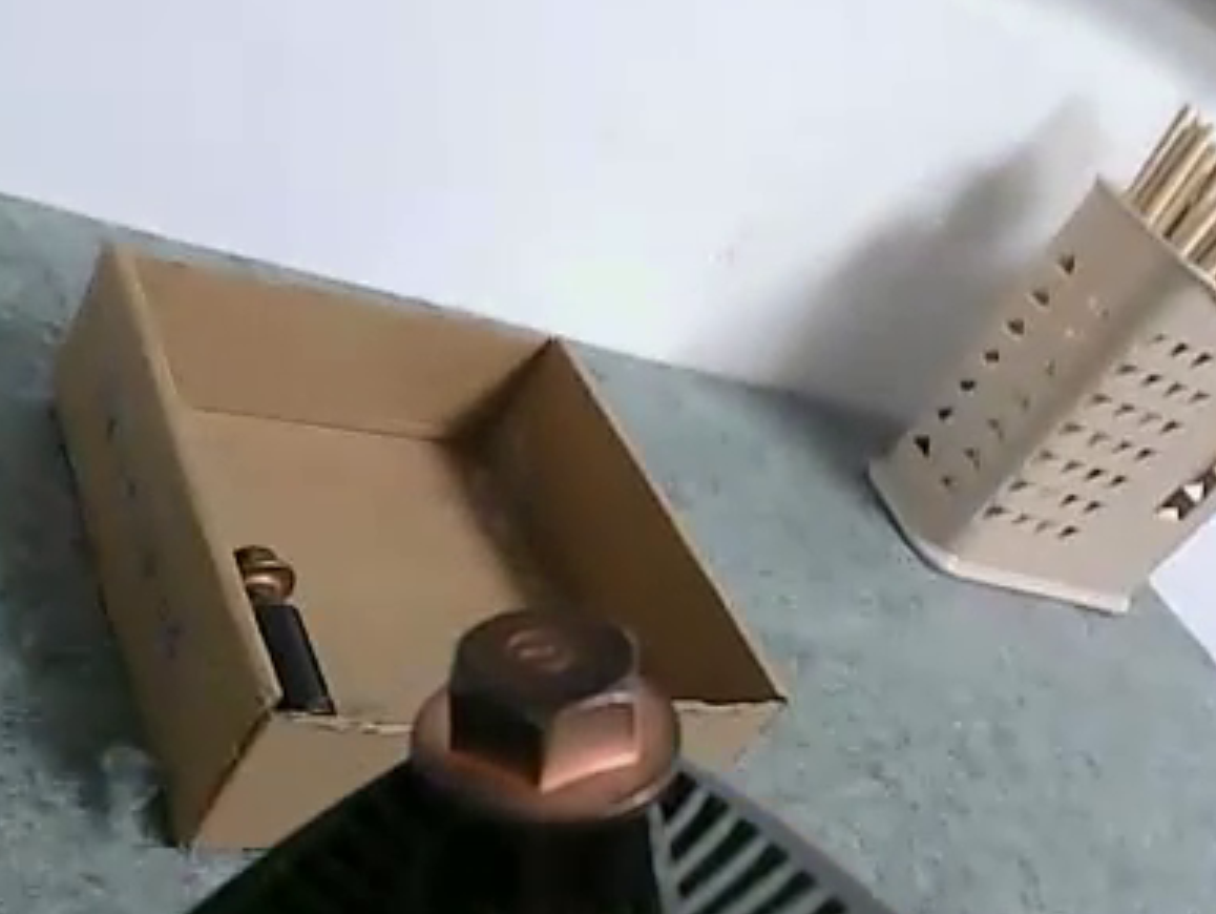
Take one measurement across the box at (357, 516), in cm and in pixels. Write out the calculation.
Real size ≈ 15.9 cm
Opposite edges: (94, 563), (640, 467)
Apparent size = √((640 - 94)² + (563 - 467)²) = 554 px
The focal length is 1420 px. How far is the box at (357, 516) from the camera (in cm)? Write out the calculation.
Depth = focal length × real size / apparent size = 1420 × 15.9 / 554 = 40.8 cm
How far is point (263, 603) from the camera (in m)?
0.34
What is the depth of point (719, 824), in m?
0.11
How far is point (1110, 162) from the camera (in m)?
0.63
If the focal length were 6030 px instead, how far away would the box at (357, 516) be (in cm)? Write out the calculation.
Depth = focal length × real size / apparent size = 6030 × 15.9 / 554 = 173.1 cm
